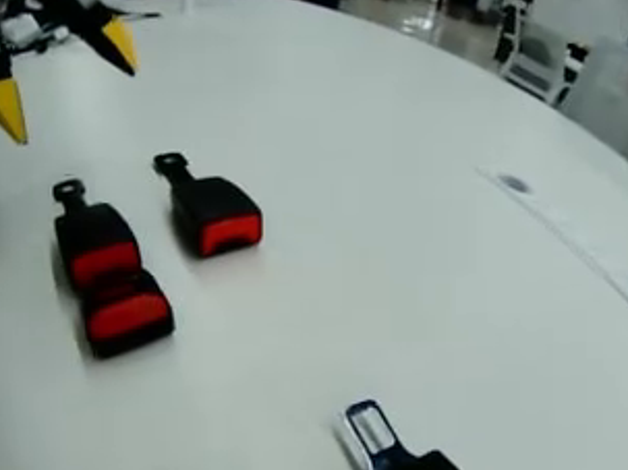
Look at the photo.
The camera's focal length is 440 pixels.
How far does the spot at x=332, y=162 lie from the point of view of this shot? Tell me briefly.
44.7 centimeters.
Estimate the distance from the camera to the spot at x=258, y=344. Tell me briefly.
24.8 centimeters or so.
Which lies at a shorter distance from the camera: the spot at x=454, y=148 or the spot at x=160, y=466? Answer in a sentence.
The spot at x=160, y=466 is closest.
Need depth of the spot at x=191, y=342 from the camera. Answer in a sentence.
The spot at x=191, y=342 sits about 24.1 centimeters away.
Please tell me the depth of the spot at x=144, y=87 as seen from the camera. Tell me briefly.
57.6 centimeters or so.
